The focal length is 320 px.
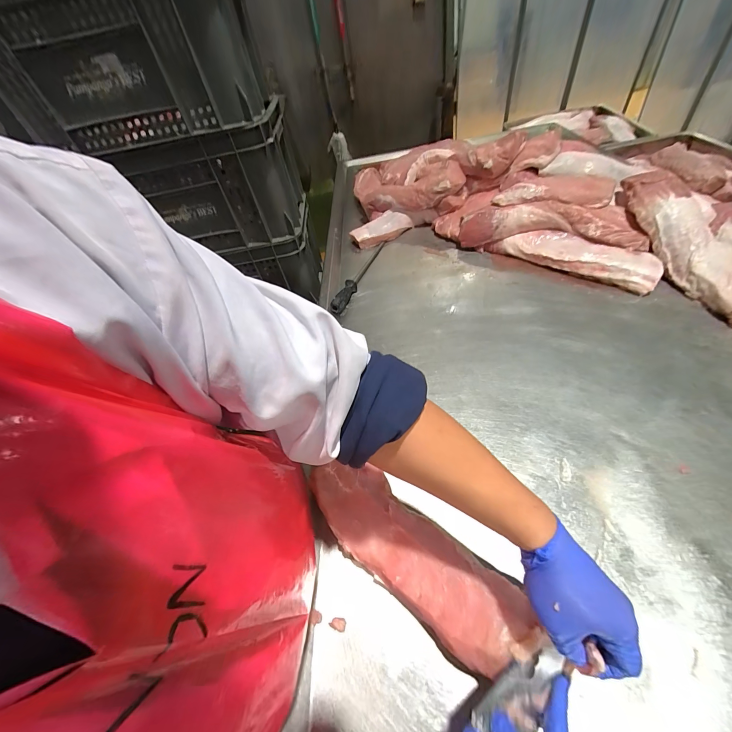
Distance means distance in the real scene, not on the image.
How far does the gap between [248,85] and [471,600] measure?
0.932 meters

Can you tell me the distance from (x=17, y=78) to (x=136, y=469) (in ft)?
2.728

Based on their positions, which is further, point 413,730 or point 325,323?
point 413,730

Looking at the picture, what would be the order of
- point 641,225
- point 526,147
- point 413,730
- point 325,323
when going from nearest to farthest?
point 325,323
point 413,730
point 641,225
point 526,147

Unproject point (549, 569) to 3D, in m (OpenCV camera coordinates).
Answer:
(0.160, 0.178, 0.278)

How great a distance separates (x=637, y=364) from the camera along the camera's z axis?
64.5 centimetres

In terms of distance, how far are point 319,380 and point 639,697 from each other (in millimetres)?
492

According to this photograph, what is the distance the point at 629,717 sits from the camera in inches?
13.34

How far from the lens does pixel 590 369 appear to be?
0.650 m

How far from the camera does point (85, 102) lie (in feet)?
1.963

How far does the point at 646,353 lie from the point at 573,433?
0.915 feet

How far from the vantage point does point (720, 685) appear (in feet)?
1.125

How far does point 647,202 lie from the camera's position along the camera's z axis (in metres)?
0.796

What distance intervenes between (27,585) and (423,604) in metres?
0.380

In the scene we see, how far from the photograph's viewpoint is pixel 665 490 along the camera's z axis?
1.562 feet

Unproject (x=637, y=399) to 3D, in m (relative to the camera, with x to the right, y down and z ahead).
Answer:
(0.500, 0.061, 0.587)

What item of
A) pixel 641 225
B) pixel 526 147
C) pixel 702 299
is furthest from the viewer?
pixel 526 147

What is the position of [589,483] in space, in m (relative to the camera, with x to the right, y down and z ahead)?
(0.349, 0.184, 0.498)

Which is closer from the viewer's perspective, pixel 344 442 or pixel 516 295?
pixel 344 442

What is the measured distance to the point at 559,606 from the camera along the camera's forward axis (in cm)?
27.4

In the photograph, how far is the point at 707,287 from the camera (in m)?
0.702

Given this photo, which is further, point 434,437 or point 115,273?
point 434,437

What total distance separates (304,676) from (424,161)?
1.417 m
